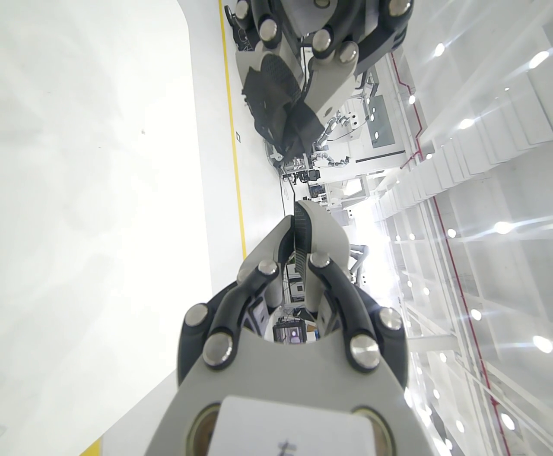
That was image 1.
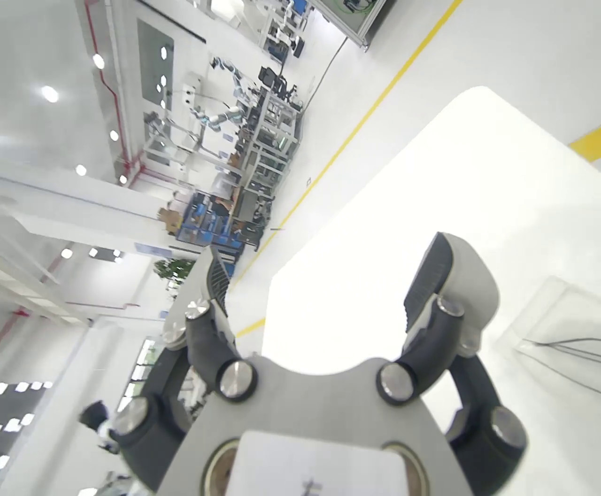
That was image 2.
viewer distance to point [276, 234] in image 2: 3.64 metres
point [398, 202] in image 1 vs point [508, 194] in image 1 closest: Point [508, 194] in image 1
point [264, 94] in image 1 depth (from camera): 0.08 metres
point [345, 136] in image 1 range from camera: 5.67 metres
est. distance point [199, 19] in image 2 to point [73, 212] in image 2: 4.93 metres
